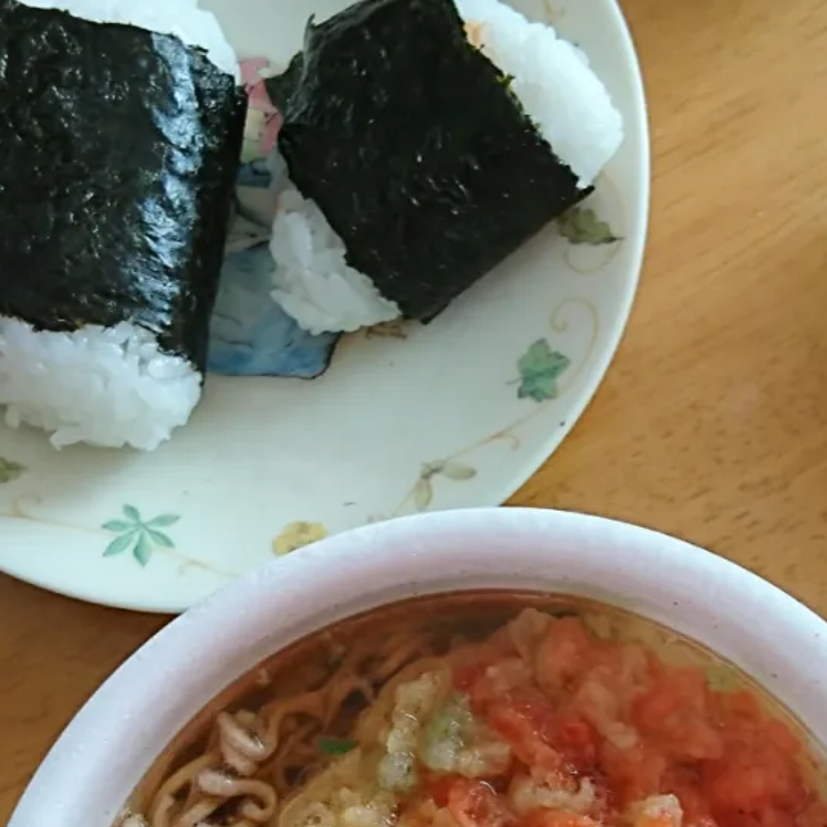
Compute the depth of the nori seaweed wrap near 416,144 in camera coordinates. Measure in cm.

36.2

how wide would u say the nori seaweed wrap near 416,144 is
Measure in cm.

4.9

